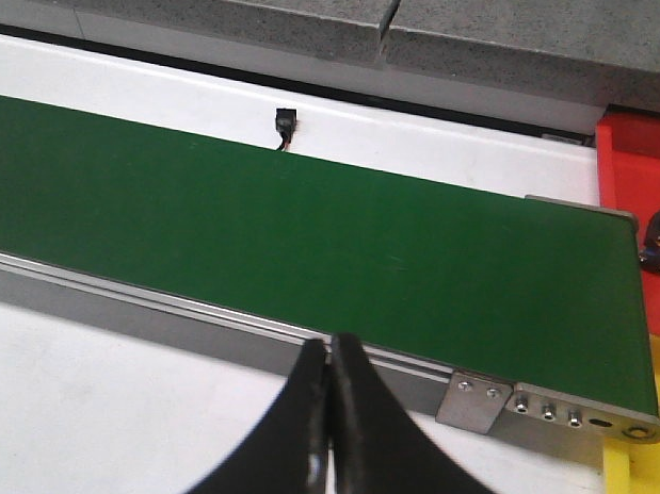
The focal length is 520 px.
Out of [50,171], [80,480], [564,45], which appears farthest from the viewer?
[564,45]

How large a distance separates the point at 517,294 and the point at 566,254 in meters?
0.051

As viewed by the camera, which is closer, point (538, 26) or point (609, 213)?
point (609, 213)

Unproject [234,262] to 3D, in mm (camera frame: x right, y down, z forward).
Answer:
(-63, 10, 343)

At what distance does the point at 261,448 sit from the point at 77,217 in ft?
1.113

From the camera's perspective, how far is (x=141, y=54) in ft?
2.012

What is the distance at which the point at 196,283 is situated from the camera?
0.332 meters

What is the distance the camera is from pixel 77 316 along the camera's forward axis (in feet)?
1.273

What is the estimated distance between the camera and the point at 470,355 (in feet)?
0.996

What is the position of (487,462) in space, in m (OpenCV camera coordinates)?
(0.098, 0.134, 0.333)

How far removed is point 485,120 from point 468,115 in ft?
0.061

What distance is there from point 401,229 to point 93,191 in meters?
0.224

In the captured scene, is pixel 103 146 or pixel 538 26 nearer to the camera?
pixel 103 146

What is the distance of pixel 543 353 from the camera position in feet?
1.000

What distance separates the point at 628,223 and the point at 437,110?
0.795 feet

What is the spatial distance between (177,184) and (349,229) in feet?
0.434

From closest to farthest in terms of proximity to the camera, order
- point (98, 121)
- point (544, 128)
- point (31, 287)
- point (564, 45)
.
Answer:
point (31, 287) → point (98, 121) → point (564, 45) → point (544, 128)

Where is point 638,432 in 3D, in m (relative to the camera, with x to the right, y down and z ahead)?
(0.165, 0.100, 0.287)

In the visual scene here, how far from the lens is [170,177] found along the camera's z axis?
1.284 ft

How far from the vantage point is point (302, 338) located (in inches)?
12.49

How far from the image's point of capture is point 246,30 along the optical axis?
0.533 meters

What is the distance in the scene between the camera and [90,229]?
35.9cm
